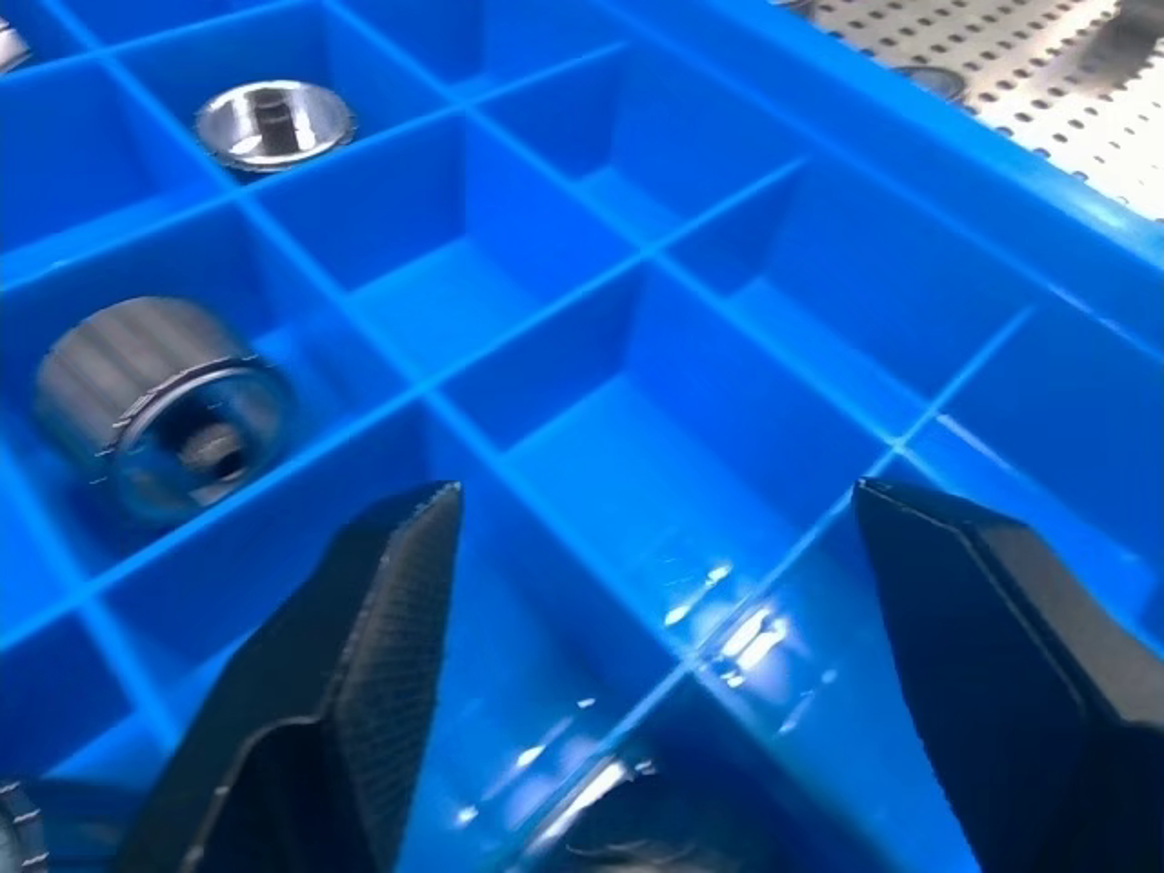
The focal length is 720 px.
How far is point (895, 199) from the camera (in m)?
0.151
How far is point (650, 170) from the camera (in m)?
0.198
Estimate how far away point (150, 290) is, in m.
0.140
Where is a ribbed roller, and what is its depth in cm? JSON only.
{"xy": [157, 401], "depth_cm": 11.9}
